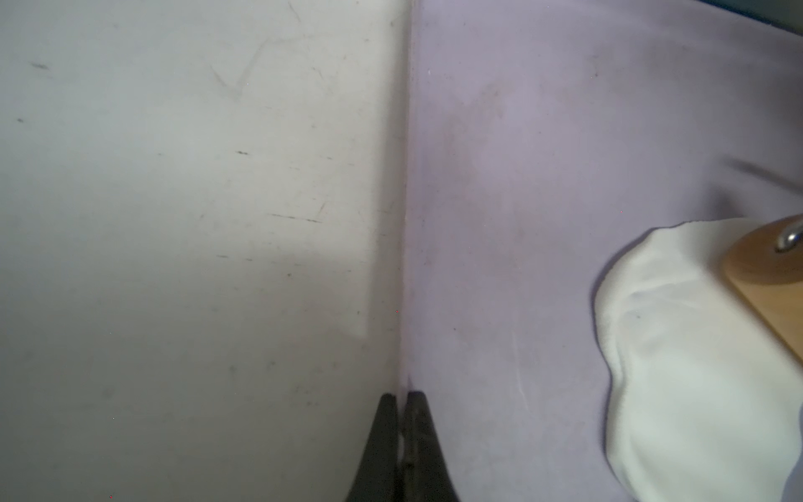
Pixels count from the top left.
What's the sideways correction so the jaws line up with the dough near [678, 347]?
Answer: right by 0.117m
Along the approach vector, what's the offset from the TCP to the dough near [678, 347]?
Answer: 0.024m
